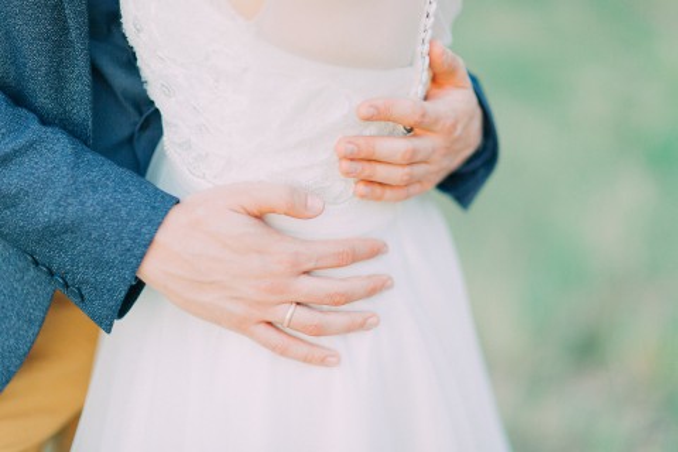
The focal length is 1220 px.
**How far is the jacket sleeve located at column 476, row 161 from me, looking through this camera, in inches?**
42.6 inches.

